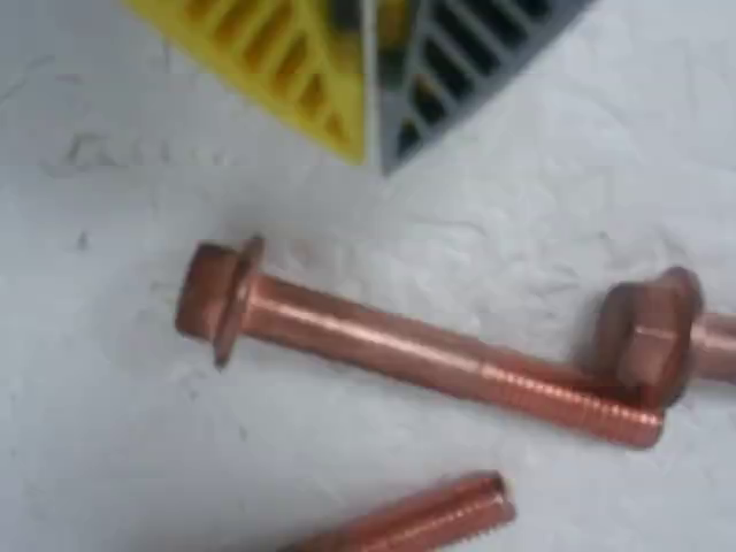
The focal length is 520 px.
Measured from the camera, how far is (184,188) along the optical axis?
0.463 ft

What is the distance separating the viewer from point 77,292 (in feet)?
0.469

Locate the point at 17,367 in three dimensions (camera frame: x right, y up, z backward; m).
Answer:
(-0.093, -0.027, -0.144)

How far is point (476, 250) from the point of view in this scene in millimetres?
142

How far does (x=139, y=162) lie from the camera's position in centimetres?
14.1

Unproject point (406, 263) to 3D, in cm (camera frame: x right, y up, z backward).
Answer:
(1.4, 0.1, -14.2)

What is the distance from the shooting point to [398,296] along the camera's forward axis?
142 millimetres

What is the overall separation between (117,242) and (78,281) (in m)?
0.015

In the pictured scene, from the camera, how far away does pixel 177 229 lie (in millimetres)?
142

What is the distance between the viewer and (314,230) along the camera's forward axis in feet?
0.463

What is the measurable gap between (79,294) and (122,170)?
0.036 meters

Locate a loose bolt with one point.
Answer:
(414, 357)

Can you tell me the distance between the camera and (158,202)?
0.141 m

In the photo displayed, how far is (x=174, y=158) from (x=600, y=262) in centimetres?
11.8
